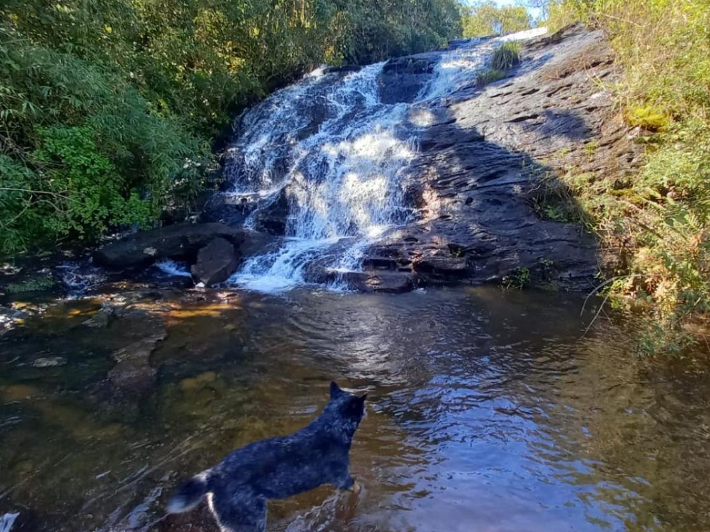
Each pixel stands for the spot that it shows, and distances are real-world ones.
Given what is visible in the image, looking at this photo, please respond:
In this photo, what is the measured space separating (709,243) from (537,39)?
14.6m

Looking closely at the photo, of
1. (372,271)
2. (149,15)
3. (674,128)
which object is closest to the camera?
(674,128)

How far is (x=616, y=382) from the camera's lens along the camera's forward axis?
520 centimetres

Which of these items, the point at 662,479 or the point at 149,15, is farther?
the point at 149,15

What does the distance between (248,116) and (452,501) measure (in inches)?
577

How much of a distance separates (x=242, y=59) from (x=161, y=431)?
14914 millimetres

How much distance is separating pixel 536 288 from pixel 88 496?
7170 millimetres

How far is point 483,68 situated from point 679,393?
14406 mm

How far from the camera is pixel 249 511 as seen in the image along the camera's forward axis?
2919mm

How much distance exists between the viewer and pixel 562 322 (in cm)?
693

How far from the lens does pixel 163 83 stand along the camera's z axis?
1265 centimetres

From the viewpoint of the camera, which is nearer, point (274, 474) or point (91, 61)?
point (274, 474)

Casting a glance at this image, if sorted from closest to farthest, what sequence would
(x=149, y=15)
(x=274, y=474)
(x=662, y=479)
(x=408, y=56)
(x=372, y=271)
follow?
(x=274, y=474), (x=662, y=479), (x=372, y=271), (x=149, y=15), (x=408, y=56)

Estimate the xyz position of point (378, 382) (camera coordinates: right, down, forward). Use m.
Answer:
(0.28, 1.32, 5.48)

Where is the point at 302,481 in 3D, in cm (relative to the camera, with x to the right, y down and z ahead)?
(-33, 140, 319)

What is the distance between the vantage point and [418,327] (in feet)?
23.0

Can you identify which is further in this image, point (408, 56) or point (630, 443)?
point (408, 56)

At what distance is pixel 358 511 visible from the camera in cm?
350

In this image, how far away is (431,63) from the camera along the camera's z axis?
18.4 m

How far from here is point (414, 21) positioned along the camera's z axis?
24841 mm

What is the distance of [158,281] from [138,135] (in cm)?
279

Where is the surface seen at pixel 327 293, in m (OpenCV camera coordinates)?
(-0.47, 0.50, 8.68)

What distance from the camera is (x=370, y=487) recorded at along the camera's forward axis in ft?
12.3
